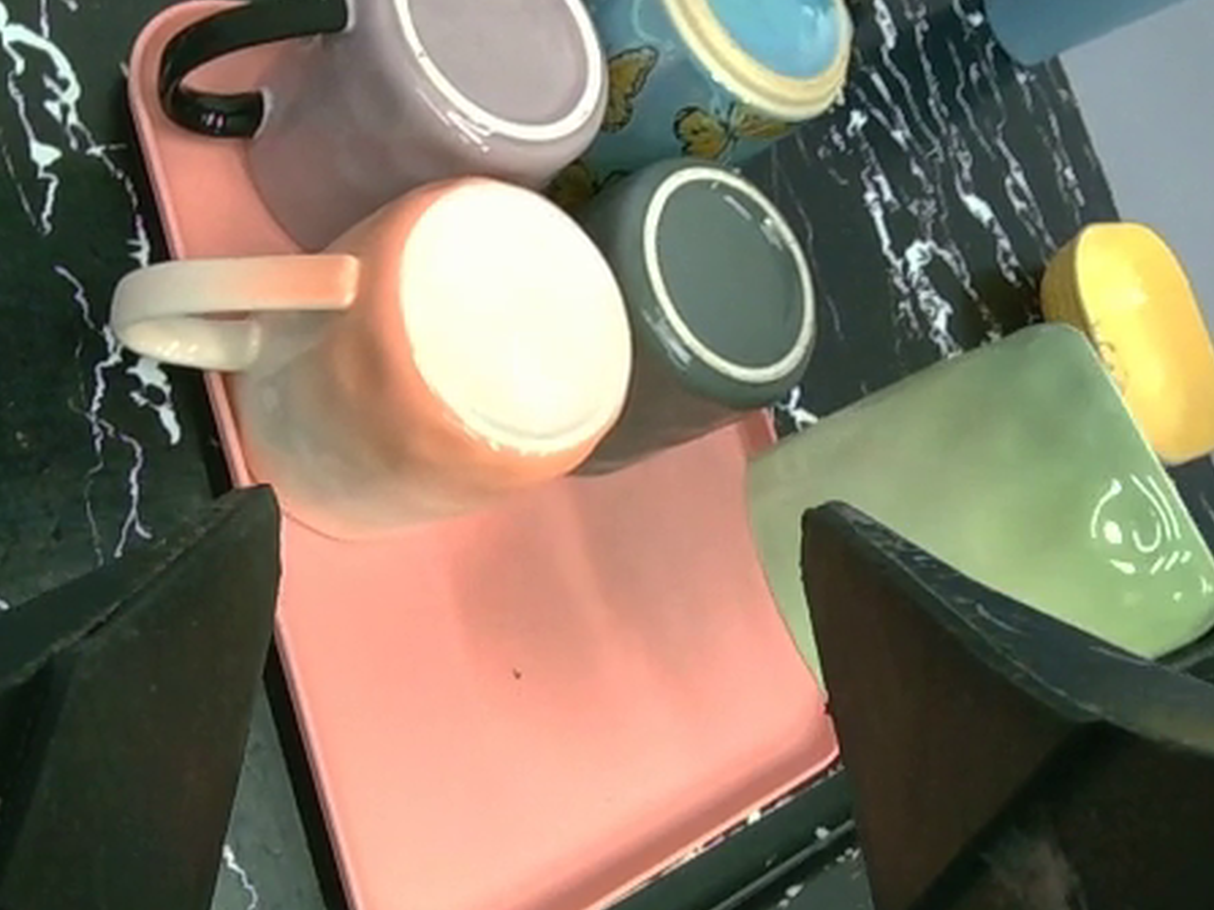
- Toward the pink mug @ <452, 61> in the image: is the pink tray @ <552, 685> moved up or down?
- Up.
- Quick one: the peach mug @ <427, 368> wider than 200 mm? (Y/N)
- N.
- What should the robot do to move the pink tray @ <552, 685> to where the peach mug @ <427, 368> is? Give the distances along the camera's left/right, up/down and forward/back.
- 28 mm left, 103 mm up, 101 mm back.
